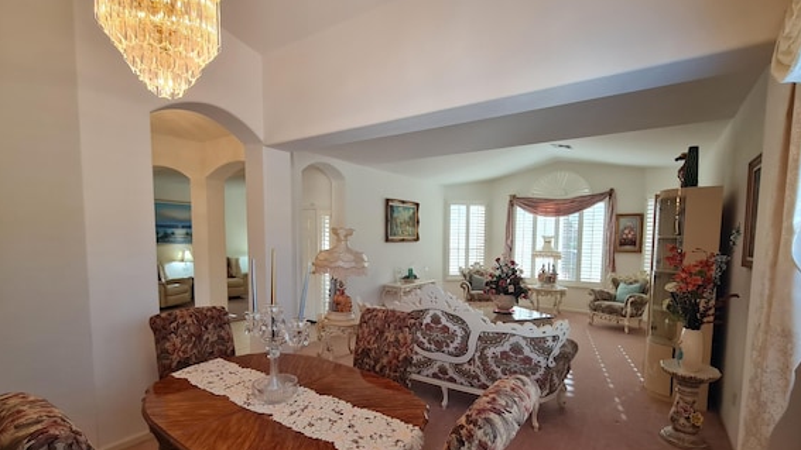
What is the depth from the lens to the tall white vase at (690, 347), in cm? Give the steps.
Edges: (691, 329), (691, 372)
Actual size across the view ~ 31.5 cm
Size in the image = 372 - 329 = 43 px
Focal length ~ 380 px
Distance from the camera = focal length * actual size / size in the image = 380 * 31.5 / 43 = 278.4 cm
